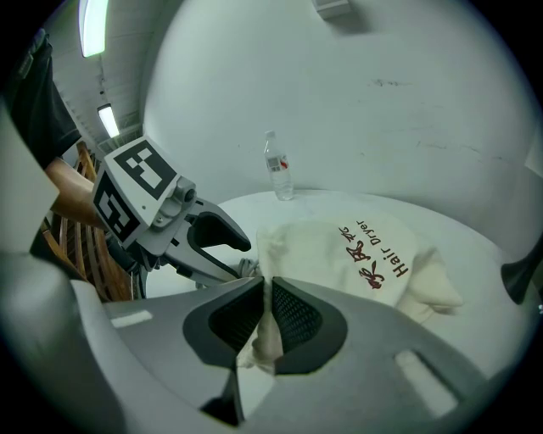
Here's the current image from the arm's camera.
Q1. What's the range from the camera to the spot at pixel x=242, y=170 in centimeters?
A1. 63.9

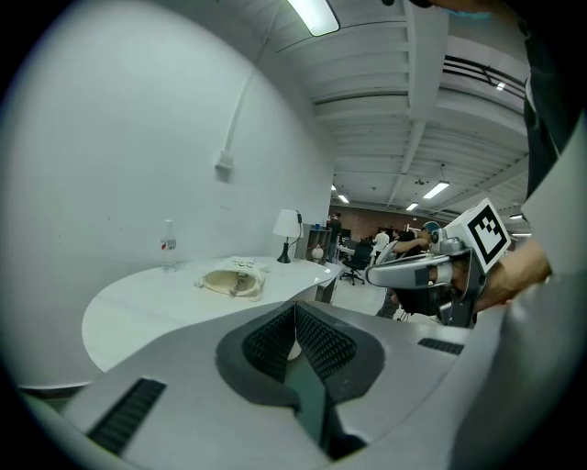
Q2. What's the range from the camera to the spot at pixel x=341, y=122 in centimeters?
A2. 166.9

